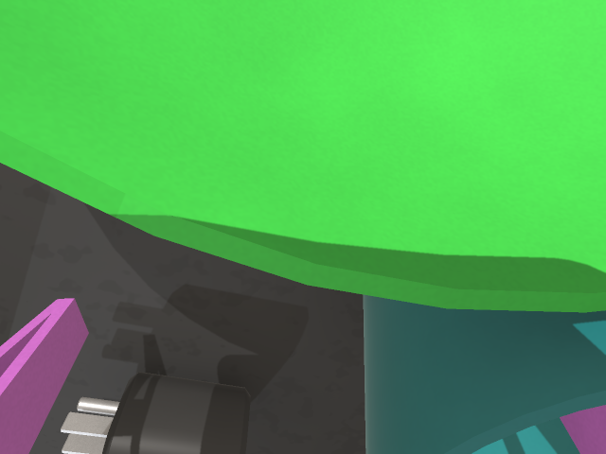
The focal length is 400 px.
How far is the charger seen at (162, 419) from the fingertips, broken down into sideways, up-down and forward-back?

left: 46 millimetres, then down: 59 millimetres, then forward: 10 millimetres

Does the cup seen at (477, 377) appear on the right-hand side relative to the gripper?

yes

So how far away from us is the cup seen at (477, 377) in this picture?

57 millimetres

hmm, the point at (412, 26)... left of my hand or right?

right

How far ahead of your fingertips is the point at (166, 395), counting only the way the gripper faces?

19 millimetres

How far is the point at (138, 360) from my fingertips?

88 millimetres

